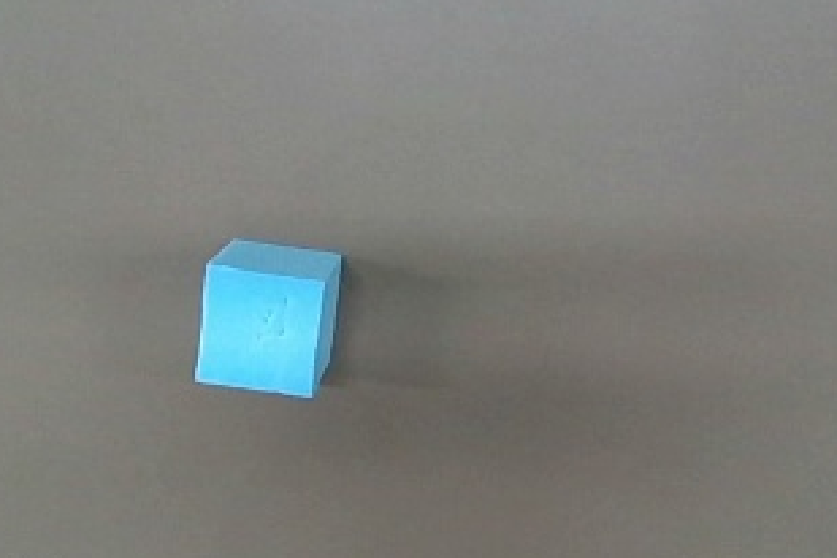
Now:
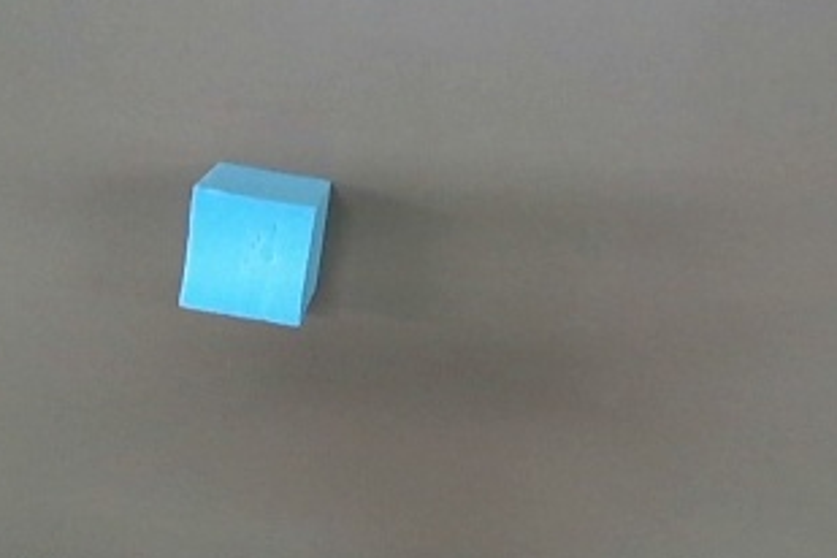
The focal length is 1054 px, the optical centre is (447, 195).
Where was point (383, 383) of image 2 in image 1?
[399, 451]
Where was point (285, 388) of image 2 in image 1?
[303, 459]
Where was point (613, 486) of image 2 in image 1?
[632, 550]
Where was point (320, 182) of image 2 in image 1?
[331, 256]
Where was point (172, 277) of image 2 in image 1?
[187, 353]
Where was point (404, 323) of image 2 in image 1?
[418, 391]
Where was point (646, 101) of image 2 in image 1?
[646, 166]
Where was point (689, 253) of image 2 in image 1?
[696, 314]
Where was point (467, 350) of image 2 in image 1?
[480, 417]
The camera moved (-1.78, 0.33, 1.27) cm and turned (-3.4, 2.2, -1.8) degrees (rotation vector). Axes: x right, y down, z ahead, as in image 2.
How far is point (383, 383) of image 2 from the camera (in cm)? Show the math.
Same point in image 1: (399, 451)
Lens distortion: small
With the camera's turn undone = (399, 451) rotated by (3.4, -2.2, 1.8) degrees = (352, 384)
Parallax in x = 352 - 383 = -31 px
Pixels from centre = 352 - 447 = -95 px
Depth = (focal length * move right - pixels from centre * move ahead) / parallax = (1054 * (-1.78) - (-95) * 1.27) / (-31) = (-1876.12 - (-120.65)) / (-31) = -1755.47 / (-31) = 56.6 cm
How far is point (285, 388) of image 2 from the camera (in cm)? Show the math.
Same point in image 1: (303, 459)
Lens distortion: small
With the camera's turn undone = (303, 459) rotated by (3.4, -2.2, 1.8) degrees = (256, 390)
Parallax in x = 256 - 285 = -29 px
Pixels from centre = 256 - 447 = -191 px
Depth = (focal length * move right - pixels from centre * move ahead) / parallax = (1054 * (-1.78) - (-191) * 1.27) / (-29) = (-1876.12 - (-242.57)) / (-29) = -1633.55 / (-29) = 56.3 cm
